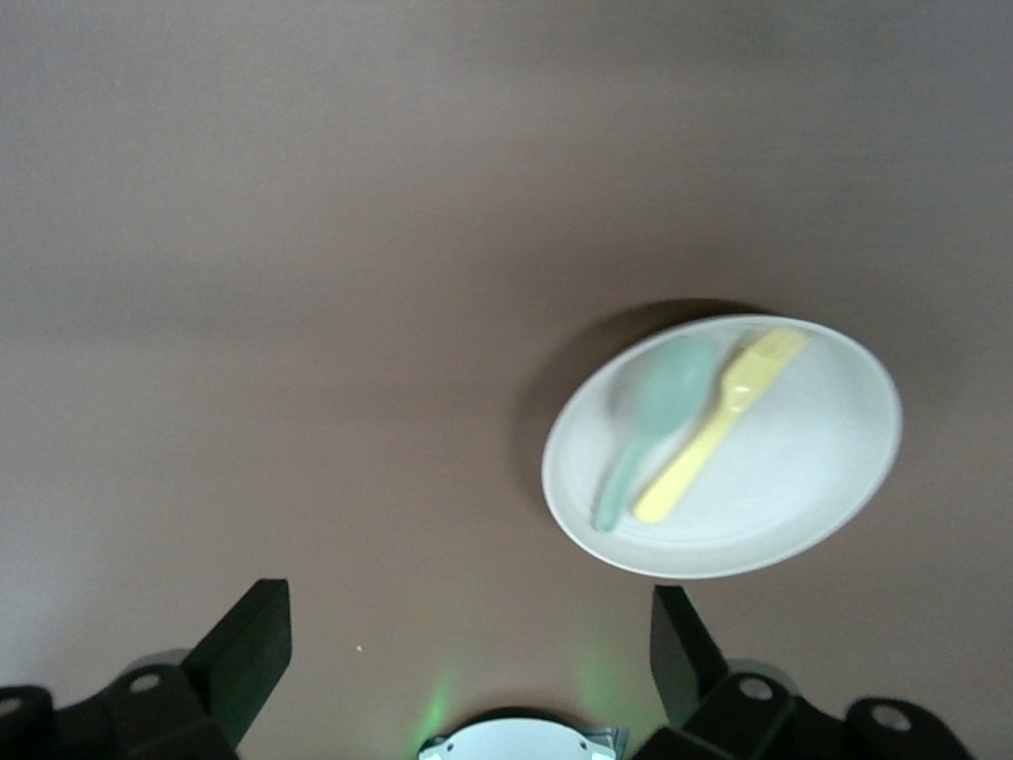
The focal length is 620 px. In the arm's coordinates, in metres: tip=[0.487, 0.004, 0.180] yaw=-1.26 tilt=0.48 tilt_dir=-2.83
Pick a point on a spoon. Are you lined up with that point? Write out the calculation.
Spoon: pixel (673, 388)
Going straight down, the gripper lands at: (488, 312)
Offset right in the picture ~ 0.096 m
Offset up in the picture ~ -0.037 m
Picture right, in the arm's axes = (cos(yaw), sin(yaw)) = (cos(-1.26), sin(-1.26)) = (0.306, -0.952)
Picture up, in the arm's axes = (-sin(yaw), cos(yaw)) = (0.952, 0.306)
Move = offset right * picture right + offset up * picture up = 0.096 * (0.306, -0.952) + (-0.037) * (0.952, 0.306) = (-0.006, -0.103) m
New position = tip + move = (0.487, 0.004) + (-0.006, -0.103) = (0.481, -0.099) m
Distance to move = sqrt((-0.006)**2 + (-0.103)**2) = 0.103 m
Lined up (within 0.02 m)? 0.103 >= 0.02, so no
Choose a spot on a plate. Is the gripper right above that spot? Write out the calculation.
Plate: pixel (803, 459)
Going straight down, the gripper lands at: (488, 312)
Offset right in the picture ~ 0.190 m
Offset up in the picture ~ -0.105 m
Picture right, in the arm's axes = (cos(yaw), sin(yaw)) = (cos(-1.26), sin(-1.26)) = (0.306, -0.952)
Picture up, in the arm's axes = (-sin(yaw), cos(yaw)) = (0.952, 0.306)
Move = offset right * picture right + offset up * picture up = 0.190 * (0.306, -0.952) + (-0.105) * (0.952, 0.306) = (-0.042, -0.213) m
New position = tip + move = (0.487, 0.004) + (-0.042, -0.213) = (0.445, -0.209) m
Distance to move = sqrt((-0.042)**2 + (-0.213)**2) = 0.217 m
Lined up (within 0.02 m)? 0.217 >= 0.02, so no
